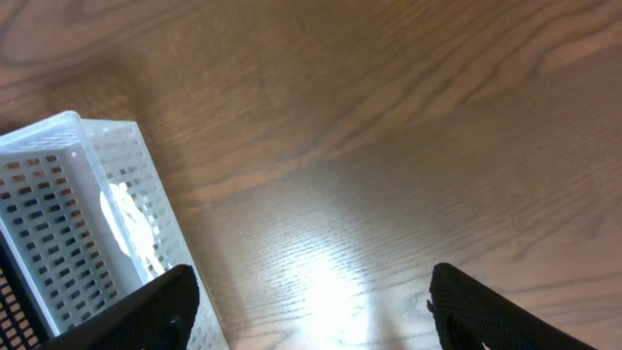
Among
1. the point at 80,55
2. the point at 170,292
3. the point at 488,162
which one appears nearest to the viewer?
the point at 170,292

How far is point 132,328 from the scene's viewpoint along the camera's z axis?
0.063 metres

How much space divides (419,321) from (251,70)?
0.338 metres

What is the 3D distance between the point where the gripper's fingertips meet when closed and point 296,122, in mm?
253

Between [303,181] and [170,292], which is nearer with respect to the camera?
[170,292]

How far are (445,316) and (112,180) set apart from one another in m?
0.296

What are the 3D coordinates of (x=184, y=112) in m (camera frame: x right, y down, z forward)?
(-0.135, -0.067, 0.342)

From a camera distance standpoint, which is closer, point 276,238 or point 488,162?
point 488,162

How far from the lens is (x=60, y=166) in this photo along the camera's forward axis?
0.361 m

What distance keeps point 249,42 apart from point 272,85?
0.159 feet

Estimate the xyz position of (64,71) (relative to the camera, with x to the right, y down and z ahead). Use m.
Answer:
(-0.271, -0.113, 0.347)

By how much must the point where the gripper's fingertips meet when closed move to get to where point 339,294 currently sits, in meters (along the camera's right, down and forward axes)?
(0.037, 0.106, 0.273)

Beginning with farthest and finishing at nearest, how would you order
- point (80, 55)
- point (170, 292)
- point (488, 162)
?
point (80, 55), point (488, 162), point (170, 292)

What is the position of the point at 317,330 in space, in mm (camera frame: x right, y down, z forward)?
(11, 190, 381)

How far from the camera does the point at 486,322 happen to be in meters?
0.066

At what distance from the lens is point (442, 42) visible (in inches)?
11.87

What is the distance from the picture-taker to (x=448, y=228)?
33.8 centimetres

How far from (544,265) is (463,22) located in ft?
0.876

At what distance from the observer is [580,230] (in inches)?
12.72

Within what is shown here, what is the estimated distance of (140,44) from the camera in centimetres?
33.2

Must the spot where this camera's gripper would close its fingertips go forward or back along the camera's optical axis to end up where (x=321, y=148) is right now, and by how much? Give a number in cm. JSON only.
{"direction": "forward", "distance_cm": 24.0}

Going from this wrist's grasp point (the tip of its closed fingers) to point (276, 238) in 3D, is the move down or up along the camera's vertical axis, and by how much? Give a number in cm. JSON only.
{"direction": "down", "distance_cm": 4.0}

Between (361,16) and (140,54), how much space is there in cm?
23.4

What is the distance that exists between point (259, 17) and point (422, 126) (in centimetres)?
19.7

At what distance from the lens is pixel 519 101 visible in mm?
305

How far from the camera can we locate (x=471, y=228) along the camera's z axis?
33.5 centimetres
